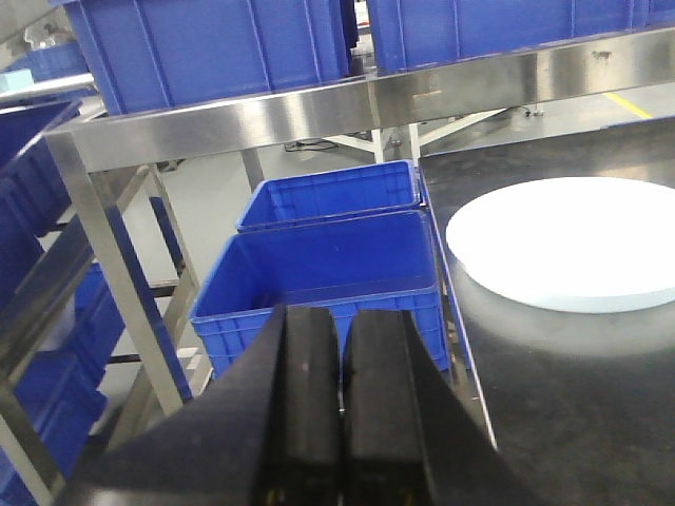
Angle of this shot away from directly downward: 63 deg
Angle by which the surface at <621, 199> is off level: 40 deg
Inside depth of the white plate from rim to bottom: 1.7cm
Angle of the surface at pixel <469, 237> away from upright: 47 deg
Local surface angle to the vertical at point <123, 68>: 4 deg
